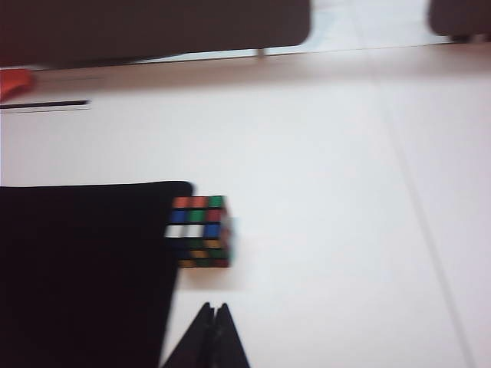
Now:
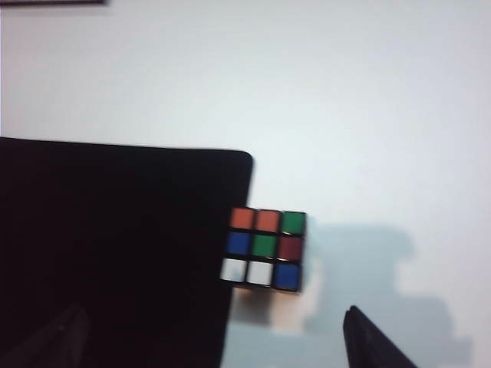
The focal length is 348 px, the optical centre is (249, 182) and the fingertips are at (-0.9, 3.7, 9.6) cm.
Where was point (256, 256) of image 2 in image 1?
[191, 222]
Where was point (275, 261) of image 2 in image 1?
[204, 223]
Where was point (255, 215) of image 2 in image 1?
[190, 199]
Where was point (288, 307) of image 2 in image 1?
[221, 276]
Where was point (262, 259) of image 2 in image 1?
[195, 223]
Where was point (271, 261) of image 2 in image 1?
[201, 223]
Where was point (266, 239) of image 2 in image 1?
[198, 212]
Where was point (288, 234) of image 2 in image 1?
[214, 207]
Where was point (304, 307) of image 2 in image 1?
[232, 274]
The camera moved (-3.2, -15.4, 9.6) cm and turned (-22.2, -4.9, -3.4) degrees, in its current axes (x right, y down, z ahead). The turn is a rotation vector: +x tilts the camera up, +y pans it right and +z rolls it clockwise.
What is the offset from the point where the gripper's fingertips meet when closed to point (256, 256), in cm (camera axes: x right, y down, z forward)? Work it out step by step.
Match in image 1: (191, 222)
Lens distortion: small
Corrected for the turn = (191, 222) rotated by (22.2, 4.9, 3.4) degrees = (222, 82)
Parallax in y = 82 - 256 = -174 px
Pixels from centre = 82 - 182 = -100 px
Depth = (focal length · move down - pixels from centre · move ahead) / parallax = (348 · (-15.4) - (-100) · 9.6) / (-174) = (-5359.2 - (-960)) / (-174) = -4399.2 / (-174) = 25.3 cm
Right of the camera = (x - centre x) · depth / focal length = (256 - 249) · 25.3 / 348 = 0.5 cm
Down from the camera = (y - centre y) · depth / focal length = (256 - 182) · 25.3 / 348 = 5.4 cm
From the fingertips = (right, down, depth) - fingertips = (0.5, 5.4, 25.3) - (-0.9, 3.7, 9.6) = (1.4, 1.7, 15.7) cm
Is that point where the fingertips would close? no
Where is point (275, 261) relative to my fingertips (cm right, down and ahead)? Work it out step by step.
Match in image 1: (204, 223)
Lens distortion: small
Corrected for the turn = (204, 223) rotated by (22.2, 4.9, 3.4) degrees = (235, 84)
Parallax in y = 84 - 261 = -177 px
Pixels from centre = 84 - 182 = -98 px
Depth = (focal length · move down - pixels from centre · move ahead) / parallax = (348 · (-15.4) - (-98) · 9.6) / (-177) = (-5359.2 - (-940.8)) / (-177) = -4418.4 / (-177) = 25.0 cm
Right of the camera = (x - centre x) · depth / focal length = (275 - 249) · 25.0 / 348 = 1.9 cm
Down from the camera = (y - centre y) · depth / focal length = (261 - 182) · 25.0 / 348 = 5.7 cm
From the fingertips = (right, down, depth) - fingertips = (1.9, 5.7, 25.0) - (-0.9, 3.7, 9.6) = (2.8, 2.0, 15.4) cm
Is that point where the fingertips would close? no
